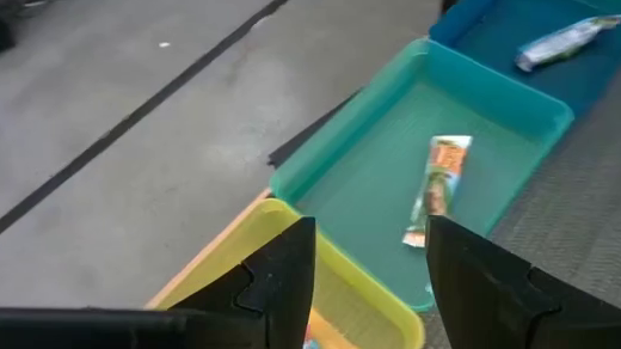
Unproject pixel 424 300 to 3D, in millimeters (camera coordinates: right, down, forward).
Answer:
(107, 119, 362)

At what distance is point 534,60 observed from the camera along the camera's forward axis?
18.03 inches

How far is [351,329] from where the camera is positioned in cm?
35.8

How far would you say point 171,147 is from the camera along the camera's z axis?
61.85 inches

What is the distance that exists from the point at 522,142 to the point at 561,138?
46 mm

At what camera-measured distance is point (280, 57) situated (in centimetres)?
174.0

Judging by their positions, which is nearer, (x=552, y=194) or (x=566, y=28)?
(x=552, y=194)

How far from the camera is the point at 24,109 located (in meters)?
1.841

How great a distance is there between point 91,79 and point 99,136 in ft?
1.295

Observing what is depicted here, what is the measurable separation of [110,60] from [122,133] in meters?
0.514

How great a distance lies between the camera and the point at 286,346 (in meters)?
0.072

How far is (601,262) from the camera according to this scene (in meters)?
0.354

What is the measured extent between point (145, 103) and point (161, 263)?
0.779 m

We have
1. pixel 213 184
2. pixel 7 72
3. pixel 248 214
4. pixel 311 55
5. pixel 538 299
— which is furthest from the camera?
pixel 7 72

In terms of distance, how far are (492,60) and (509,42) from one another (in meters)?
0.042

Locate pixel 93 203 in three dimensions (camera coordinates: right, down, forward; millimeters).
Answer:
(-824, 111, 1492)

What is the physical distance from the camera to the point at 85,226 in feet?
4.731

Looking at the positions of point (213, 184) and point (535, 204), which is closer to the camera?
point (535, 204)

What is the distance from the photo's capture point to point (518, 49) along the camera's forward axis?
49.4 centimetres

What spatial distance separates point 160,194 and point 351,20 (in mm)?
1141

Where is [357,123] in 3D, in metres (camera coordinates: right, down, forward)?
(0.054, -0.058, 0.442)

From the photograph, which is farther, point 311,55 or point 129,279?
point 311,55

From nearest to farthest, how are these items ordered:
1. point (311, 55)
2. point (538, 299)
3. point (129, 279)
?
1. point (538, 299)
2. point (129, 279)
3. point (311, 55)
